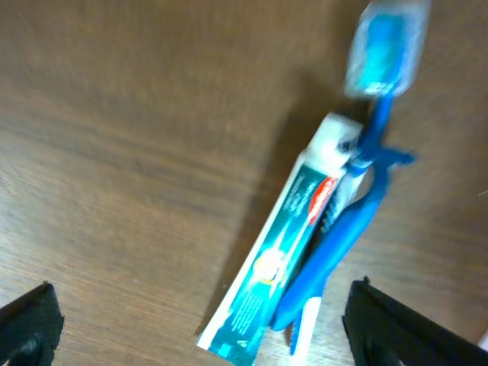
> To tow the brush seen at (357, 203) further from the centre of the photo, which side of it should the rope be tied to, right or left?
A: right B: left
A
> Pushing it away from the image centre, which direction does the brush seen at (357, 203) go: left or right?
A: left B: right
B
